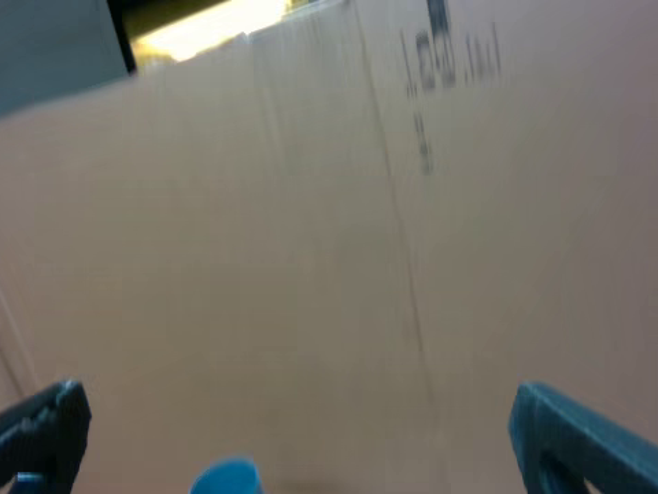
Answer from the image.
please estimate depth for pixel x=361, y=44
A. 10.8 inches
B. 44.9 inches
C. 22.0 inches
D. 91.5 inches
C.
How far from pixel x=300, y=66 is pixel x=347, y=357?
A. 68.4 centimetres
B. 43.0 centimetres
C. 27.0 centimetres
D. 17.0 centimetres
B.
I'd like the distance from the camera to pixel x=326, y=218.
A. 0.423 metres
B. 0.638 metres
B.
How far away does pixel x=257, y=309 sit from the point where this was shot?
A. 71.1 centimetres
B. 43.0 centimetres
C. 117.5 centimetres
A.
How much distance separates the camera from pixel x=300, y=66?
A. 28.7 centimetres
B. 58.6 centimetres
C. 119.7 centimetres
B.
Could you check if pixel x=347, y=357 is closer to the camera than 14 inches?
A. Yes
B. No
B.
